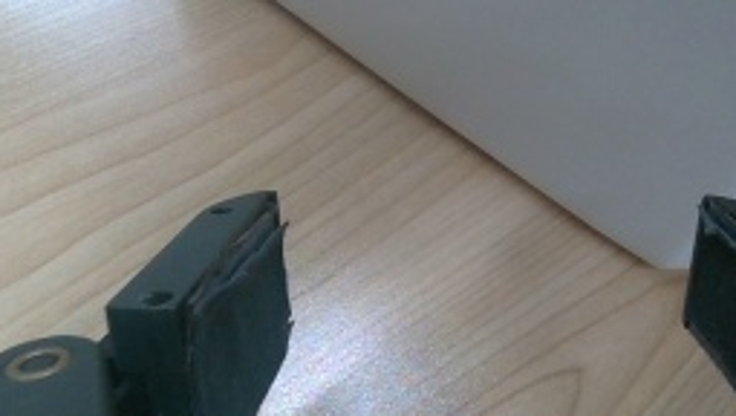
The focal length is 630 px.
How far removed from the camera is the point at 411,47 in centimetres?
16.7

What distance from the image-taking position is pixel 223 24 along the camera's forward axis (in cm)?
19.8

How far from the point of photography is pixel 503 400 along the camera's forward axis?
0.137 m

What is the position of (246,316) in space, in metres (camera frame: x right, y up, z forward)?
(-0.017, -0.016, 0.094)

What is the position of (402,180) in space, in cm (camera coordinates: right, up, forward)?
(1.0, 0.7, 16.9)

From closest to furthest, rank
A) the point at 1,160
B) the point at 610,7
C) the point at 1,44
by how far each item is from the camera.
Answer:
the point at 610,7 < the point at 1,160 < the point at 1,44

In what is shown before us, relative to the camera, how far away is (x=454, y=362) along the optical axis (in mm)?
141

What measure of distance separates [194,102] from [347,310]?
0.075 m

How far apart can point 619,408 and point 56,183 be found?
0.147m

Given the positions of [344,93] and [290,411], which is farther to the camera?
[344,93]

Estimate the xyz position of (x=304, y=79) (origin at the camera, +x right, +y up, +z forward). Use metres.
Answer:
(-0.018, 0.037, 0.187)

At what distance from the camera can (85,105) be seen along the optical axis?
0.591 feet

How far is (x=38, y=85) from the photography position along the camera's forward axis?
183mm

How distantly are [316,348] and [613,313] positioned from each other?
0.239 ft

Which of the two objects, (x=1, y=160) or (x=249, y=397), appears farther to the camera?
(x=1, y=160)

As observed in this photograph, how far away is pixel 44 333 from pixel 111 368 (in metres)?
0.078

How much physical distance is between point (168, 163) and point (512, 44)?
92 mm

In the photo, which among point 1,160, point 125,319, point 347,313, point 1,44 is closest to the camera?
point 125,319

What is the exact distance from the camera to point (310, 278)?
153 millimetres

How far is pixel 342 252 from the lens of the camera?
0.157m

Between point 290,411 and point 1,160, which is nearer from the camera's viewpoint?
point 290,411

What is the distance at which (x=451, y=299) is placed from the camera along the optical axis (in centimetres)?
15.0

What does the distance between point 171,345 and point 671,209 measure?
11.1 centimetres
